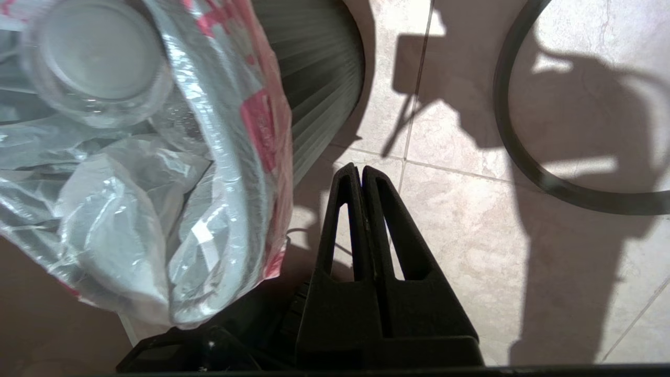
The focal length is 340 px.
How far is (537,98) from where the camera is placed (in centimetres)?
32.9

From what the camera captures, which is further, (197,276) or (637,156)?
(637,156)

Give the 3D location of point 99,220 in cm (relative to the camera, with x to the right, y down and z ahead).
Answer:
(-17.3, 2.4, 24.9)

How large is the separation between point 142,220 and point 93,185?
0.144 feet

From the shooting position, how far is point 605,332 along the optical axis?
1.399ft

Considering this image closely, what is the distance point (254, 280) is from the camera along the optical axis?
19.6cm

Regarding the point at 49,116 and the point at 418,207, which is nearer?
the point at 49,116

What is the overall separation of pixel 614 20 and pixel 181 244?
391mm

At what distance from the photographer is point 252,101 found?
145 mm

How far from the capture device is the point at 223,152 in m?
0.145

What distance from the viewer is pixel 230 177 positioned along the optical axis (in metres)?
0.153

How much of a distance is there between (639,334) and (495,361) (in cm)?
19.8

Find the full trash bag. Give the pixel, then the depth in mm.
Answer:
(157, 198), 267 mm

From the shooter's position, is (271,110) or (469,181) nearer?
(271,110)

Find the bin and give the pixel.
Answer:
(324, 78)

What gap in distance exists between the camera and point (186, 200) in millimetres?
283

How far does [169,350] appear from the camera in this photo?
0.428 m

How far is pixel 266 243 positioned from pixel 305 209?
12.65 inches

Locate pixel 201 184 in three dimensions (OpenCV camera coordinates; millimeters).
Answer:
(-110, -3, 281)
